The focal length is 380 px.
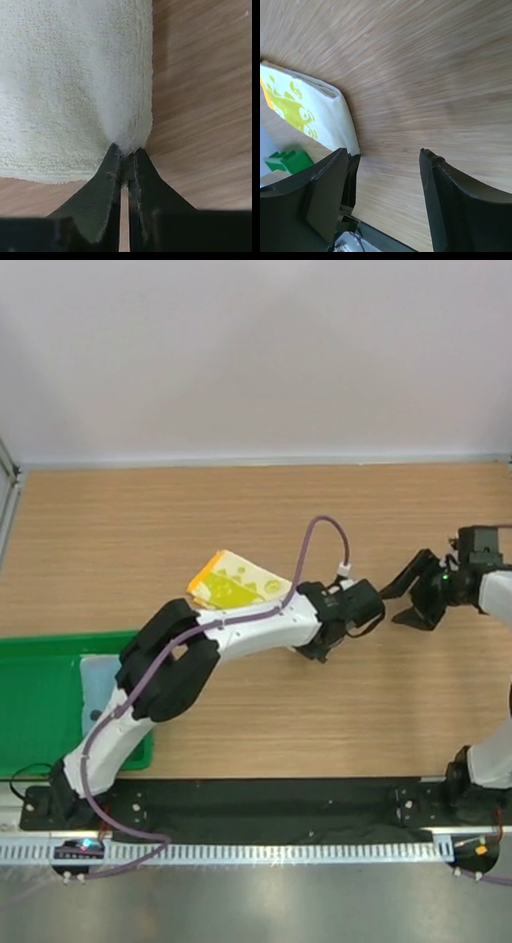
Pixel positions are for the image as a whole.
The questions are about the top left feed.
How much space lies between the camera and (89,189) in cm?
10.1

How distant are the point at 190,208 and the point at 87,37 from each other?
0.221ft

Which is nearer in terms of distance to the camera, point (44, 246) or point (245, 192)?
point (44, 246)

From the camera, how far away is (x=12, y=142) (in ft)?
0.507

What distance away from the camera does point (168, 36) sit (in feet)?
0.409

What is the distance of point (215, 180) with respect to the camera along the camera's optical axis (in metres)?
0.147

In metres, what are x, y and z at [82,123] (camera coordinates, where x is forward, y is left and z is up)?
(0.142, 0.016, 0.001)

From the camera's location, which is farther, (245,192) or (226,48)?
(245,192)

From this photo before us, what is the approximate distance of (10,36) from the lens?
0.437 ft

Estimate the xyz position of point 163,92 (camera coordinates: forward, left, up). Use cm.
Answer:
(13.6, -1.4, 1.2)

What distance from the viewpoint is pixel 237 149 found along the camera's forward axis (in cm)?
13.6

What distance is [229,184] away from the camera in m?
0.145

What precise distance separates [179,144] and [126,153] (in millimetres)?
21

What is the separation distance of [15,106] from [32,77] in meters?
0.015

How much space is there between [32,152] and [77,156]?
1.9 centimetres

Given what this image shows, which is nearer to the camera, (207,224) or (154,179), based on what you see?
(207,224)

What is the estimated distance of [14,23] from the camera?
13.1 cm

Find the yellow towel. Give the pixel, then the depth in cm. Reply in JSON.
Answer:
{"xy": [20, 21], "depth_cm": 13.0}
